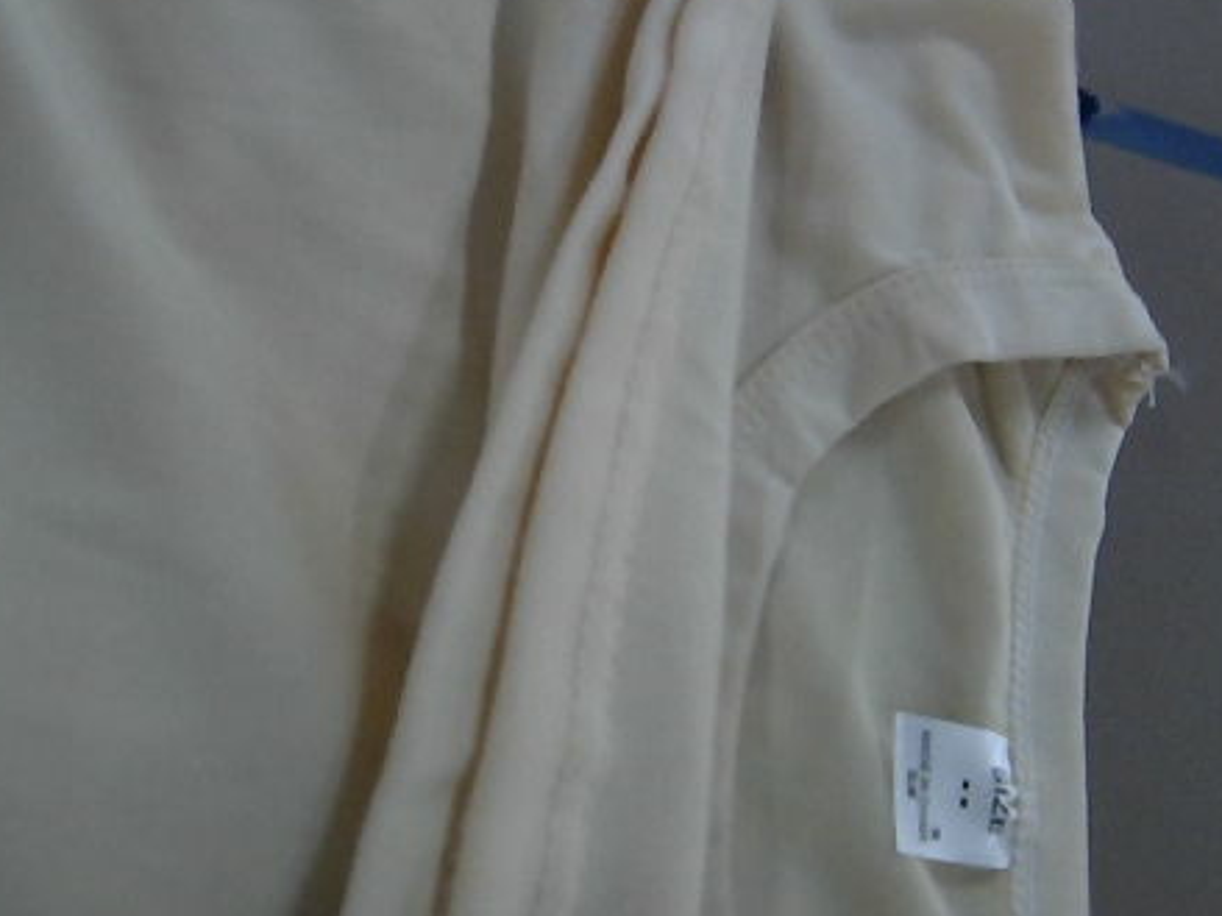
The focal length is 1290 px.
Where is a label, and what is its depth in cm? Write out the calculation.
Pixel: (950, 767)
Edges: (954, 722), (954, 861)
Size in the image = 861 - 722 = 139 px
Real size ≈ 2.1 cm
Distance = focal length · real size / size in the image = 1290 · 2.1 / 139 = 19.5 cm
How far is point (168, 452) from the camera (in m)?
0.16
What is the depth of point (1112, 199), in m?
0.25
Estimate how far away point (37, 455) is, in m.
0.16
